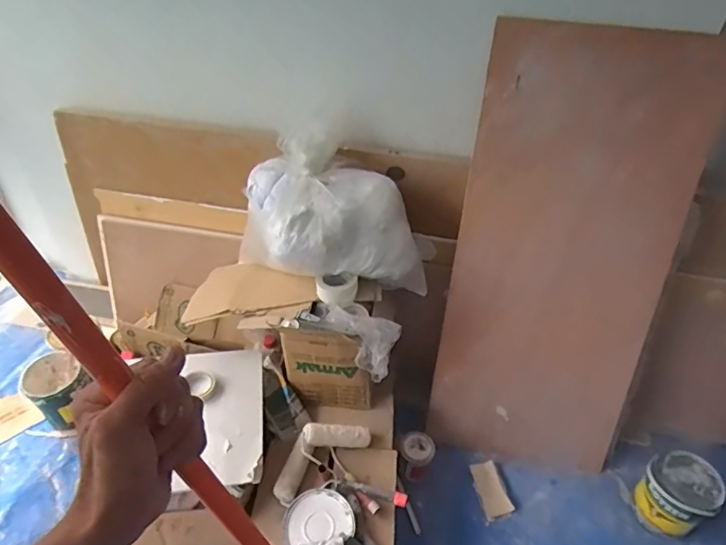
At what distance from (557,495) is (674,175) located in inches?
37.84

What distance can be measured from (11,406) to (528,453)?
1.678 m

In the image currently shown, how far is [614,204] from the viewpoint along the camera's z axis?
1363 millimetres

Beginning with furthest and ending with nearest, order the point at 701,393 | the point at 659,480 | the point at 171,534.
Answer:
the point at 701,393 → the point at 659,480 → the point at 171,534

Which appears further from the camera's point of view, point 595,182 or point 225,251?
point 225,251

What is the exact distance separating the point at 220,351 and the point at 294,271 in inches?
14.33

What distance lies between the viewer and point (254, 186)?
4.631 feet

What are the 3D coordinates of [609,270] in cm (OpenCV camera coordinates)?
(68.8, -0.5, 140.3)

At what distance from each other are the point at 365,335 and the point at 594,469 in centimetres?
85.8

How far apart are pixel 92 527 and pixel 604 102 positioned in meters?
1.377

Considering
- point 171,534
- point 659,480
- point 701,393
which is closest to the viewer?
point 171,534

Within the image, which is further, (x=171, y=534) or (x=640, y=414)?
(x=640, y=414)

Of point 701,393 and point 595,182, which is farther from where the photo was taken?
point 701,393

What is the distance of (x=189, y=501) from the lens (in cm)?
121.2

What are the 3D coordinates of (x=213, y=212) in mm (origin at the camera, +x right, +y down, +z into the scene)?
(-504, -201, 1690)

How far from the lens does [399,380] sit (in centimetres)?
159.7

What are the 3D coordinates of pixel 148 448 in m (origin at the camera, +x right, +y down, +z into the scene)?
(-0.139, 0.114, 0.327)

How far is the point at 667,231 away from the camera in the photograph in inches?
52.30

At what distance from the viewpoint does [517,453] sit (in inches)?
61.36

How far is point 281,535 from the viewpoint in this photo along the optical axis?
119.7cm

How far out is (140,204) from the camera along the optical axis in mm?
1733

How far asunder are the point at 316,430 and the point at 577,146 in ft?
3.361

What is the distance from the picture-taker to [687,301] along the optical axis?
1526mm
